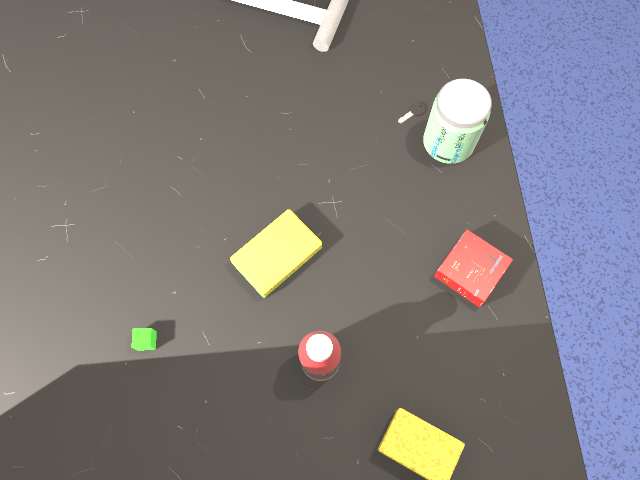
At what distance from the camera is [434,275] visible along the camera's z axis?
78.7cm

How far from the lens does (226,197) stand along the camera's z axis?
837 millimetres

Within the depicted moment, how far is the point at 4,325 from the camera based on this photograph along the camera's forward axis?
776 mm

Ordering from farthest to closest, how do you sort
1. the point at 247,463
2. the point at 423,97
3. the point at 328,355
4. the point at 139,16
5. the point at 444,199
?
the point at 139,16 → the point at 423,97 → the point at 444,199 → the point at 247,463 → the point at 328,355

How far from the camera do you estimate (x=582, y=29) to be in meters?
1.844

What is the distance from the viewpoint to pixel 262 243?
30.91 inches

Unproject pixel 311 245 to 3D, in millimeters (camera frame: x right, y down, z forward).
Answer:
(-12, 8, 783)

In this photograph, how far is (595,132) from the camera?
5.621ft

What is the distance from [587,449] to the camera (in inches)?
55.39

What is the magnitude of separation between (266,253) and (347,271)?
0.115m

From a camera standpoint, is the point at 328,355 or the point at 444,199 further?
the point at 444,199

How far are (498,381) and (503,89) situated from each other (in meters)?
1.262

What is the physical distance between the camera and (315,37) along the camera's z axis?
910mm

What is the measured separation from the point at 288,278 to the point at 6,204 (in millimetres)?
432

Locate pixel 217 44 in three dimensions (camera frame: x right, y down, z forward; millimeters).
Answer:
(-167, -319, 932)

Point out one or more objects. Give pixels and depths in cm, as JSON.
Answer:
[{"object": "key", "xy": [413, 111], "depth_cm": 88.0}, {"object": "block", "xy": [144, 339], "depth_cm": 74.2}]

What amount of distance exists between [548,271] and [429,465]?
3.394ft

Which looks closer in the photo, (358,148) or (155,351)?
(155,351)
